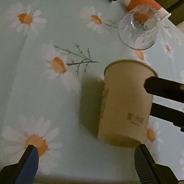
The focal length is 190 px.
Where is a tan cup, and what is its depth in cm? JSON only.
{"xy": [125, 104], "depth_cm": 19.3}
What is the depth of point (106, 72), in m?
0.224
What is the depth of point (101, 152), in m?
0.217
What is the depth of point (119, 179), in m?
0.219
